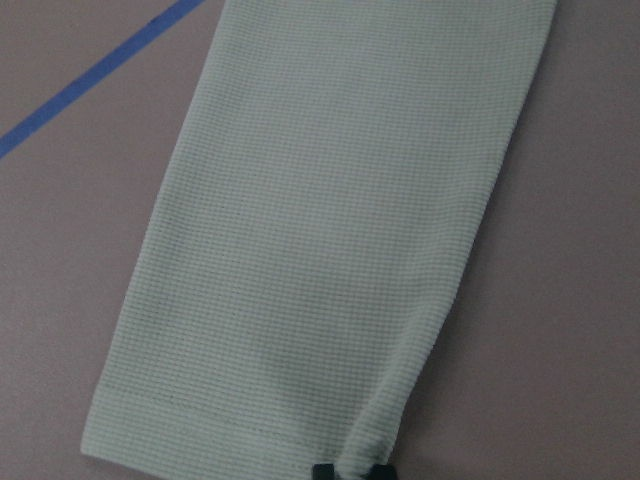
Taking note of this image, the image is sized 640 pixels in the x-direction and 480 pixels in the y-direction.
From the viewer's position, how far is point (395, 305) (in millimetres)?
174

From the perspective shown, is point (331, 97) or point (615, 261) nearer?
point (615, 261)

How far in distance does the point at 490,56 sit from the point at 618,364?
129mm

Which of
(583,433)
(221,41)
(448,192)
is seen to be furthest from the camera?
(221,41)

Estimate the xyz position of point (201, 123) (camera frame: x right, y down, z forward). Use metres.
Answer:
(-0.052, -0.053, 0.205)

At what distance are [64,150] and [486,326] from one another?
19.5 centimetres

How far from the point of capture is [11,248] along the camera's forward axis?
202 millimetres

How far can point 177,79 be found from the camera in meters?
0.213

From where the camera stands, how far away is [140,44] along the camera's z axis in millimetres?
221

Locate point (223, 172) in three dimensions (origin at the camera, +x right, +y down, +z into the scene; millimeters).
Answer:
(-41, -30, 198)

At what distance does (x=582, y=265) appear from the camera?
168mm

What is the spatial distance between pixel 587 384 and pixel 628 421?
0.054ft

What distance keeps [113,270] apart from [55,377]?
0.047 metres

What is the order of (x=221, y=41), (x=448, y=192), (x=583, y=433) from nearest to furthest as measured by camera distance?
(x=583, y=433) < (x=448, y=192) < (x=221, y=41)

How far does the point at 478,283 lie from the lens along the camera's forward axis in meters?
0.171

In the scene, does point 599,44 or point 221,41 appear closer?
point 599,44

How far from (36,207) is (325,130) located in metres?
0.132

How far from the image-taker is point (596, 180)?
0.175m

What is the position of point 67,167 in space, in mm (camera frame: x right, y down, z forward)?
(-114, -34, 209)

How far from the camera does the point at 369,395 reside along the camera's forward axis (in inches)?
6.58

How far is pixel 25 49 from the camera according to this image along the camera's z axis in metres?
0.229

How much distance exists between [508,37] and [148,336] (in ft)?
0.633

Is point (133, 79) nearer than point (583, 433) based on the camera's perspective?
No
